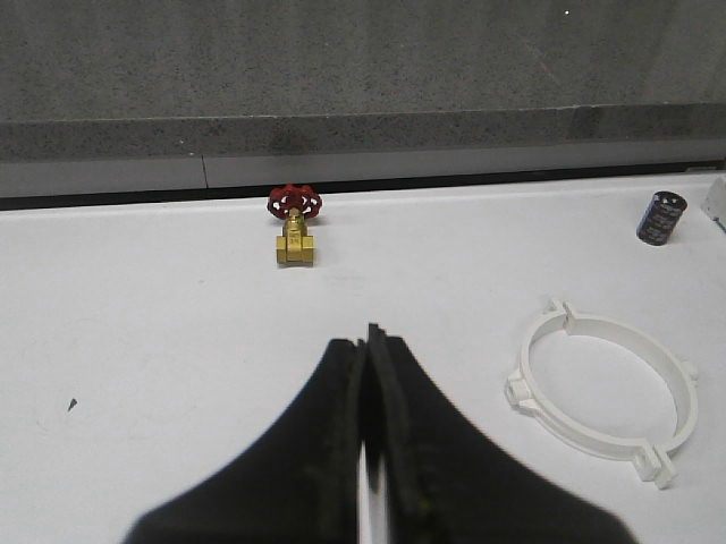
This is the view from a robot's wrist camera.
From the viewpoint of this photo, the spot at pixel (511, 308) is 48 centimetres away.
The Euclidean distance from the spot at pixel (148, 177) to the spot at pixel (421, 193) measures 28 centimetres.
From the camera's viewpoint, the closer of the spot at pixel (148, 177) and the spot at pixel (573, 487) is the spot at pixel (573, 487).
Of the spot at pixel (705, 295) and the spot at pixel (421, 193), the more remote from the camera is the spot at pixel (421, 193).
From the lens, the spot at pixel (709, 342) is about 46 centimetres away.
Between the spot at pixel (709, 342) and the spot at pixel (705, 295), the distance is 6 centimetres.
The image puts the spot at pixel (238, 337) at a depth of 45 centimetres.
